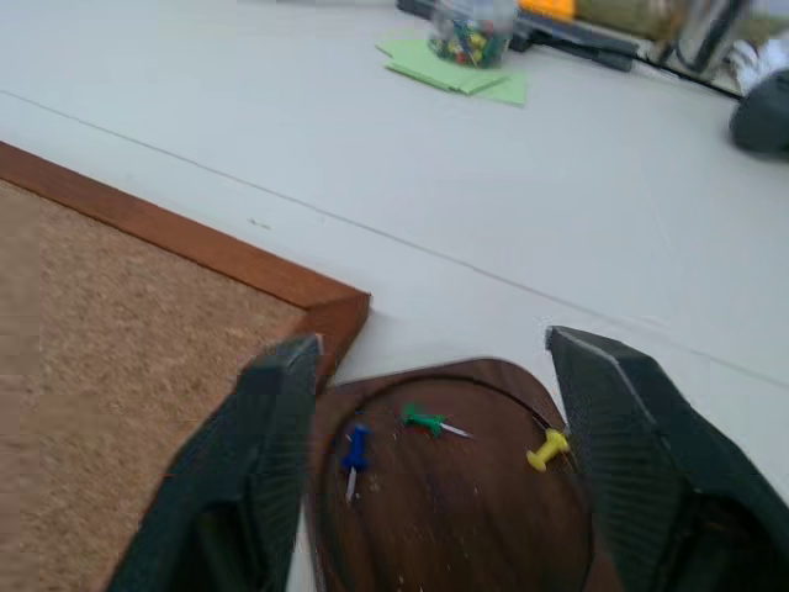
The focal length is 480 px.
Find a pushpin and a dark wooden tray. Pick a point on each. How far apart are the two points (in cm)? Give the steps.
Pushpin: at (555, 444), depth ≈ 14.7 cm
Dark wooden tray: at (453, 514), depth ≈ 13.5 cm
Difference in the image plane ≈ 3.7 cm
Depth difference = 14.7 - 13.5 = 1.2 cm
Total distance = √(difference in the image plane² + depth difference²) = √(3.7² + 1.2²) = 3.9 cm
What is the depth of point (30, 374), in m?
0.153
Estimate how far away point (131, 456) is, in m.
0.137
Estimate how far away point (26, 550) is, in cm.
12.1
